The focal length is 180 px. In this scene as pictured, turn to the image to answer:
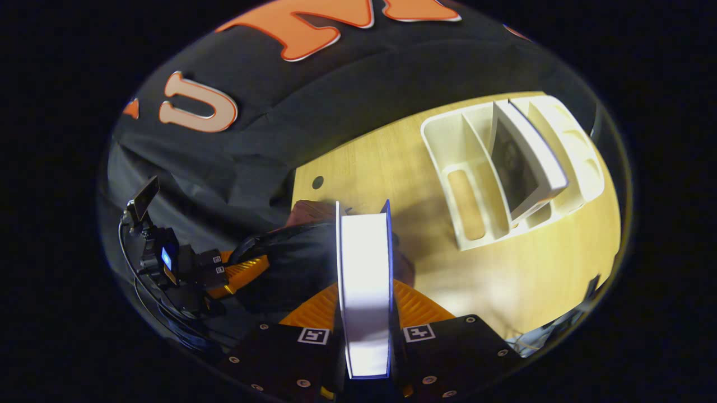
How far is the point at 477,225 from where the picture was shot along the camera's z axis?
0.336 m

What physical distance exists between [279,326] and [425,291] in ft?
1.264

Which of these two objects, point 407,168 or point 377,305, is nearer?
point 377,305

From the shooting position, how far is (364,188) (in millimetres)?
530

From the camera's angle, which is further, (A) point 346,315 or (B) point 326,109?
(B) point 326,109

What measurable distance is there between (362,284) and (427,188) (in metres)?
0.375

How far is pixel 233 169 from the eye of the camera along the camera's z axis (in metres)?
0.611

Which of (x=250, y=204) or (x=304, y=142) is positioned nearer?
(x=304, y=142)

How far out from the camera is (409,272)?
368mm

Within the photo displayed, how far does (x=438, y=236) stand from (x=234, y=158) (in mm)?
772

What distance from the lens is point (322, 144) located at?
58.4 cm

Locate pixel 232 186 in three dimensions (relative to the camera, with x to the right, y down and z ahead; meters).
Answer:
(-0.540, -0.093, 0.627)

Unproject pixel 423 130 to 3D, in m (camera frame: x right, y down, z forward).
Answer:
(0.110, -0.147, 0.270)

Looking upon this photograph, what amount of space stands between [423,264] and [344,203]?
0.305 metres

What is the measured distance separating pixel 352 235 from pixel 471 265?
346 mm

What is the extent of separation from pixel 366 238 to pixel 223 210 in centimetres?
78.1

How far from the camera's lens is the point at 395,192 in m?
0.471

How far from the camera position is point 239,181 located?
2.108ft

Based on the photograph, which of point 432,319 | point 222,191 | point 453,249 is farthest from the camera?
point 222,191

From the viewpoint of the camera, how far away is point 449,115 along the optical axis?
0.244m

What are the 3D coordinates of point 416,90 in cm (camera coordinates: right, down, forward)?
(14.6, -33.3, 35.5)

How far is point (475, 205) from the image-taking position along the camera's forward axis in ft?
1.142

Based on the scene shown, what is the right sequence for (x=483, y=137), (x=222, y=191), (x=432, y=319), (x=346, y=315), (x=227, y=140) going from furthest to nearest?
(x=222, y=191) > (x=227, y=140) > (x=483, y=137) > (x=346, y=315) > (x=432, y=319)
